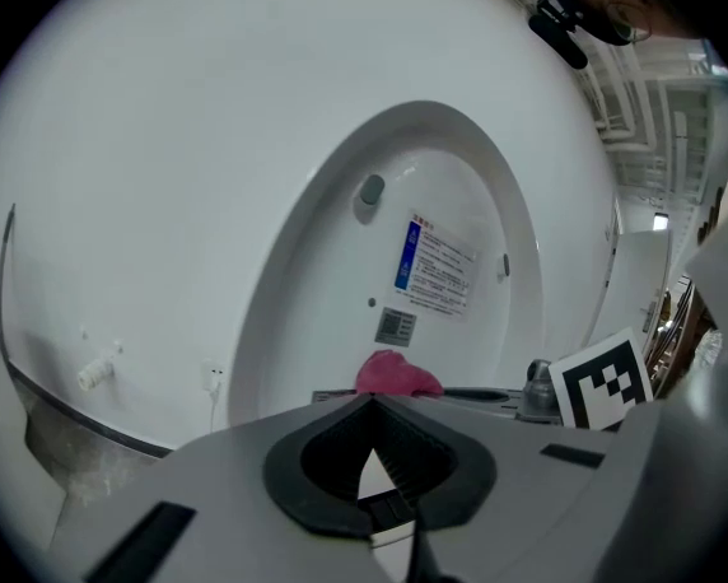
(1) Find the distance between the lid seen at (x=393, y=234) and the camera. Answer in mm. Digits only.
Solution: 200
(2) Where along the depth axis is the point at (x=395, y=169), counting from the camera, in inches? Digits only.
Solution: 7.7
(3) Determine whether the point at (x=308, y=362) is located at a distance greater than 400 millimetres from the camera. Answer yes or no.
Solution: No
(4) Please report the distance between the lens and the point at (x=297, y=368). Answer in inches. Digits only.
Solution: 6.5
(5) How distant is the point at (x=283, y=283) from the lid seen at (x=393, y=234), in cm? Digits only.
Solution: 12.2
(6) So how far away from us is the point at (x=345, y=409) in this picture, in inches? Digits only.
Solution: 3.3
